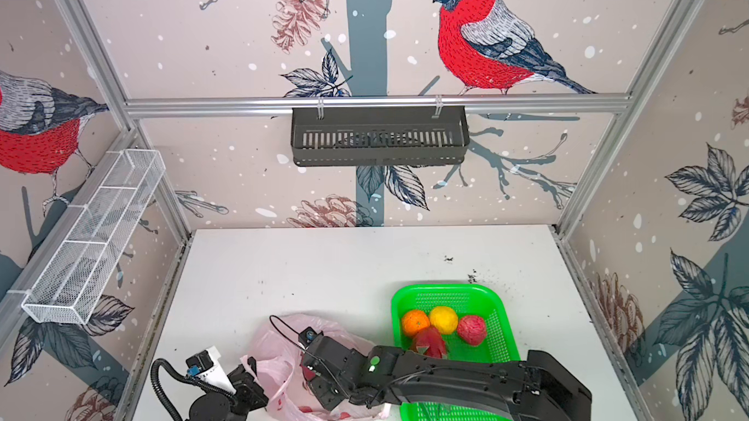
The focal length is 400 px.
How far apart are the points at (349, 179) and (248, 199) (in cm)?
31.7
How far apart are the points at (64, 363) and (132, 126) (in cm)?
57.1
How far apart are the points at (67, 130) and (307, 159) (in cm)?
49.3
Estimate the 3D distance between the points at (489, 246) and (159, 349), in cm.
97.7
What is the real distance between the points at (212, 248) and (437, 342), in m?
0.757
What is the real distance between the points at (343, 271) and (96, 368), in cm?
63.8
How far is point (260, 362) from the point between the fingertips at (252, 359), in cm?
1.7
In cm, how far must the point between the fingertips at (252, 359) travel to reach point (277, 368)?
5.2
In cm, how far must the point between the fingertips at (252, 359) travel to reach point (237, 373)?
7.7
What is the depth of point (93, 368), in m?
0.866
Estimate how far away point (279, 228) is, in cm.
128.2
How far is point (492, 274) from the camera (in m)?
1.137
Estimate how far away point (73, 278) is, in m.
0.732
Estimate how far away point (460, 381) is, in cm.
52.0
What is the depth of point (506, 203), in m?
1.233
